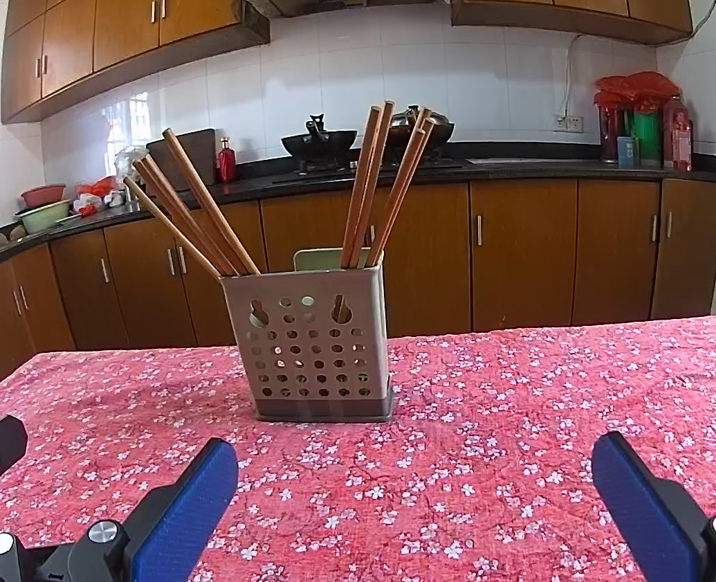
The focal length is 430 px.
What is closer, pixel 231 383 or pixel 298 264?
pixel 298 264

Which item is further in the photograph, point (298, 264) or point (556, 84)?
point (556, 84)

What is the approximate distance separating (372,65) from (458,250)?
1.030 m

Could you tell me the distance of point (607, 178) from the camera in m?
1.352

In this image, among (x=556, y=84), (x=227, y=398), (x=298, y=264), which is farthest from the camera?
(x=556, y=84)

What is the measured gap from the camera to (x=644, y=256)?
1.427 metres

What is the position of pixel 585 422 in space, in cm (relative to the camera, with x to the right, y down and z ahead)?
(19.3, 11.3, 31.7)

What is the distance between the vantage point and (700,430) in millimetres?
264

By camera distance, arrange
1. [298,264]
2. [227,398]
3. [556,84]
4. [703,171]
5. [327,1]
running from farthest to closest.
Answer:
[556,84], [327,1], [703,171], [227,398], [298,264]

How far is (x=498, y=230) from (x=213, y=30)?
144.2 centimetres

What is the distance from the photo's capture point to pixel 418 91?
1.851m

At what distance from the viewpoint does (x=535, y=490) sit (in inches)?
10.07

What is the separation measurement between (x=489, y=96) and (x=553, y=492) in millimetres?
1962

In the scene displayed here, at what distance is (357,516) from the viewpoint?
0.847ft

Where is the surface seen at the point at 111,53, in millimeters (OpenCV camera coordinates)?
(-1198, -1117, 1539)

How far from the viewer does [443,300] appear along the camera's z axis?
1.574 metres

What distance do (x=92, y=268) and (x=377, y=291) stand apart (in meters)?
1.812

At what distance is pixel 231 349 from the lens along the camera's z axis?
1.752 feet

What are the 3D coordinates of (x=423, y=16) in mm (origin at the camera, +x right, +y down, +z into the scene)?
(267, -1323, 1728)

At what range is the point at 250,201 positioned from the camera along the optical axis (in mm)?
1511

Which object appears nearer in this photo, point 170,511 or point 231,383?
point 170,511

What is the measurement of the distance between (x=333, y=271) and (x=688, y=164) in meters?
1.795

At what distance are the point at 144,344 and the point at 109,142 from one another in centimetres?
121.7
